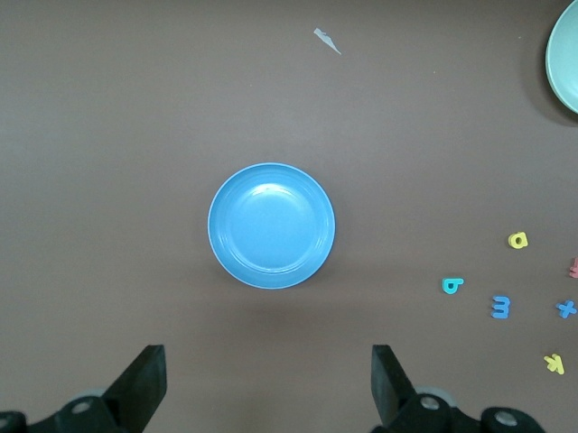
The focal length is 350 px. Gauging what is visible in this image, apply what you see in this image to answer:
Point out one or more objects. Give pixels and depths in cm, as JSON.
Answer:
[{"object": "blue plate", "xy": [271, 225], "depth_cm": 56.1}]

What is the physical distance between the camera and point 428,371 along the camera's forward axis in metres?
0.58

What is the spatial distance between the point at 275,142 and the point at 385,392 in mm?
469

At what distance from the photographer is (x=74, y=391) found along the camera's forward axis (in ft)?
1.98

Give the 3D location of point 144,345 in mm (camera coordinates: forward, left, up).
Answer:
(592, 250, -214)

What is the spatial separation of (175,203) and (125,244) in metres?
0.11

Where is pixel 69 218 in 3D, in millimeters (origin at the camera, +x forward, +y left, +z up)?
(573, 366, 3)

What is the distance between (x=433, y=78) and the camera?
536 millimetres

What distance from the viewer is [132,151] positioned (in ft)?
1.83

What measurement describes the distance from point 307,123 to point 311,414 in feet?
1.60

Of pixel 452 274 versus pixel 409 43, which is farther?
pixel 452 274

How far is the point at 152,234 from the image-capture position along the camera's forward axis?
572 millimetres

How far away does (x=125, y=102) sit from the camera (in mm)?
551

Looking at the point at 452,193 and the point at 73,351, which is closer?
the point at 452,193

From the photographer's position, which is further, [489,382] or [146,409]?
[489,382]

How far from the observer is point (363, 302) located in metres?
0.57

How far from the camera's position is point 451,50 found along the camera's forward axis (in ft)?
1.74

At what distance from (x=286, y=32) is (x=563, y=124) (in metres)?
0.45
